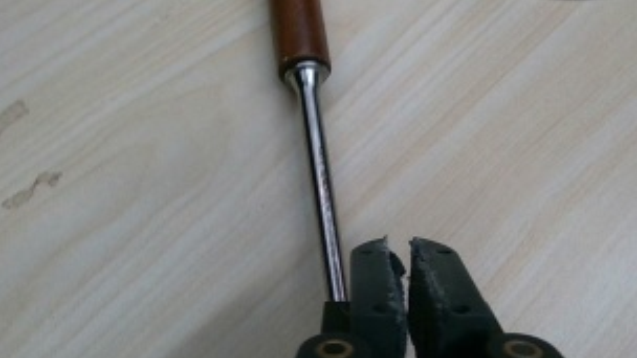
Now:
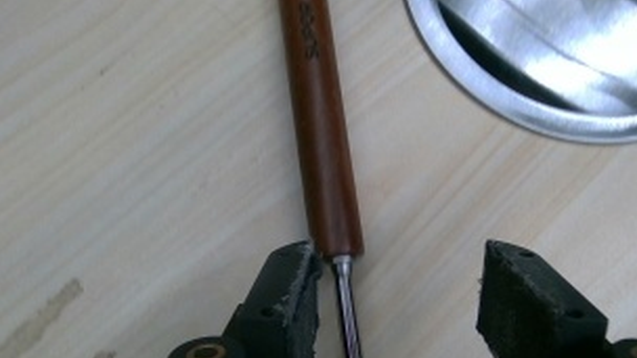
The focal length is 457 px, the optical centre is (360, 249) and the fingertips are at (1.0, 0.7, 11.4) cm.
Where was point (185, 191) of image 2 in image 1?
[146, 22]
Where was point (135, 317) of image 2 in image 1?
[85, 138]
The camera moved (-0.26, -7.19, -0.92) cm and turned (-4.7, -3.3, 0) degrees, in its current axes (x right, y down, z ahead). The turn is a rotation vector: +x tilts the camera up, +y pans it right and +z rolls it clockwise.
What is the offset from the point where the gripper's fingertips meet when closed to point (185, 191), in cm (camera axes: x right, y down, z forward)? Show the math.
Match in image 1: (146, 22)
Lens distortion: small
Corrected for the turn = (146, 22) rotated by (4.7, 3.3, 0) degrees = (169, -20)
Shift in y = -20 - 191 = -211 px
Pixels from centre = -20 - 249 = -269 px
Depth = (focal length × move down - pixels from centre × move ahead) / shift = (457 × (-7.19) - (-269) × (-0.92)) / (-211) = (-3285.83 - 247.48) / (-211) = -3533.31 / (-211) = 16.7 cm
Right of the camera = (x - centre x) × depth / focal length = (185 - 360) × 16.7 / 457 = -6.4 cm
Down from the camera = (y - centre y) × depth / focal length = (191 - 249) × 16.7 / 457 = -2.1 cm
Offset = (right, down, depth) - fingertips = (-6.4, -2.1, 16.7) - (1.0, 0.7, 11.4) = (-7.4, -2.8, 5.3) cm
Would closing now pinch that exact spot? no
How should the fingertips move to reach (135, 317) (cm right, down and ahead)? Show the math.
Match in image 1: (85, 138)
Lens distortion: small
Corrected for the turn = (85, 138) rotated by (4.7, 3.3, 0) degrees = (114, 102)
Shift in y = 102 - 317 = -215 px
Pixels from centre = 102 - 249 = -147 px
Depth = (focal length × move down - pixels from centre × move ahead) / shift = (457 × (-7.19) - (-147) × (-0.92)) / (-215) = (-3285.83 - 135.24) / (-215) = -3421.07 / (-215) = 15.9 cm
Right of the camera = (x - centre x) × depth / focal length = (135 - 360) × 15.9 / 457 = -7.8 cm
Down from the camera = (y - centre y) × depth / focal length = (317 - 249) × 15.9 / 457 = 2.4 cm
Offset = (right, down, depth) - fingertips = (-7.8, 2.4, 15.9) - (1.0, 0.7, 11.4) = (-8.8, 1.7, 4.5) cm
Would closing now pinch that exact spot? no
